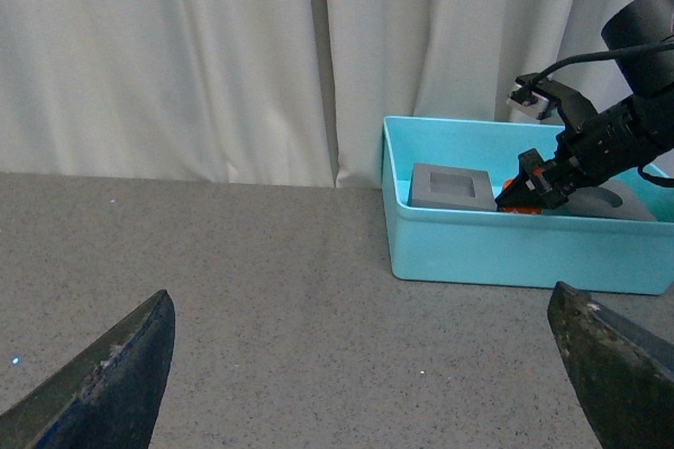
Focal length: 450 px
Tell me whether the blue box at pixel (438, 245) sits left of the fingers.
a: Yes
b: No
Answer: b
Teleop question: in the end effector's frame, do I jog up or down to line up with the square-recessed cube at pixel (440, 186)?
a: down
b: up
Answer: a
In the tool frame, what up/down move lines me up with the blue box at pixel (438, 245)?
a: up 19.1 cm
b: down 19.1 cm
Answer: b
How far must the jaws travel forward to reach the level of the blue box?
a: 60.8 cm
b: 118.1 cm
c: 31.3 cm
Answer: c
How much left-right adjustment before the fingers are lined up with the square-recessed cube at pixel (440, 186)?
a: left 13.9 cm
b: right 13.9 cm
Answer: b
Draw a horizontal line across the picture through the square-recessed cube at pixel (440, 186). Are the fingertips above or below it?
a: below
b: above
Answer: a
